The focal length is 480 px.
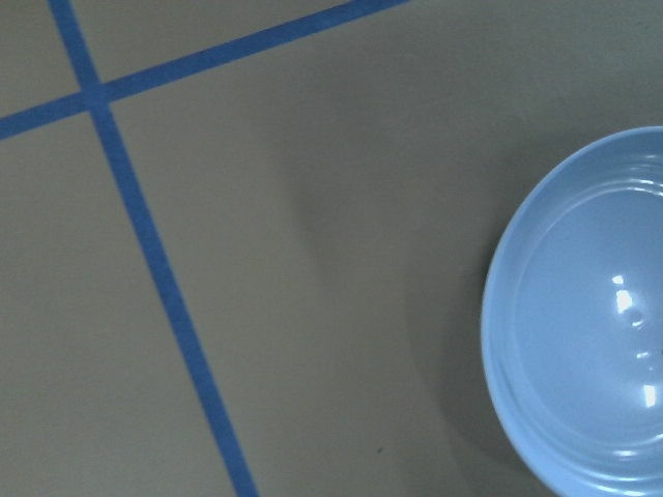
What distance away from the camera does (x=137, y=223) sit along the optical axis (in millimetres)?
229

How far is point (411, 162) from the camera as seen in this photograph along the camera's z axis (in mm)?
248

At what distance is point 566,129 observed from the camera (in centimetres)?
26.0

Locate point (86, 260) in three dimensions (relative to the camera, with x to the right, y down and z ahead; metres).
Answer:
(-0.115, 0.004, 0.225)

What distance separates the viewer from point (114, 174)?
0.227m

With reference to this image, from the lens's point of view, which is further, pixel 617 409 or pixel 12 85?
pixel 617 409

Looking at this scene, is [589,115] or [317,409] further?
[589,115]

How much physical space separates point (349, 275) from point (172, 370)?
97 millimetres

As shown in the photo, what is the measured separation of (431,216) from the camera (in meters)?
0.249

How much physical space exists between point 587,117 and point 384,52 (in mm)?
117

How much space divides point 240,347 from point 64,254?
0.304 feet

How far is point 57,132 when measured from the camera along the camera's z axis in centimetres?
22.4

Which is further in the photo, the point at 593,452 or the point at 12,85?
the point at 593,452

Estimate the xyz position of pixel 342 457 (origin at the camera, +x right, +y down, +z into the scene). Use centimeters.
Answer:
(0.5, 10.3, 24.1)

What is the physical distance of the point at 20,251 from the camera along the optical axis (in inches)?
8.72

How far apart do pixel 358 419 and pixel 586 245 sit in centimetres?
14.8

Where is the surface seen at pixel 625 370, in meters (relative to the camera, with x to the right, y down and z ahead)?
(0.153, 0.062, 0.251)

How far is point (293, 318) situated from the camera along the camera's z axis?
23.9 cm

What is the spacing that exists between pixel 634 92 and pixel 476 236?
0.123 m

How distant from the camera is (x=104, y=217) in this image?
0.227 m

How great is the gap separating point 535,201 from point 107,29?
0.223m
